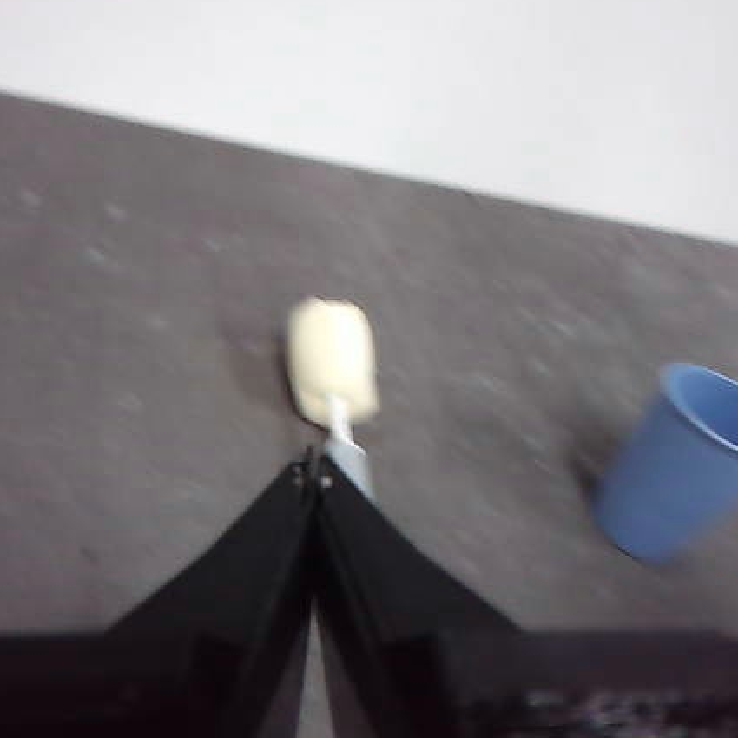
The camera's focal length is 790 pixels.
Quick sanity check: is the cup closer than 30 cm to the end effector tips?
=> No
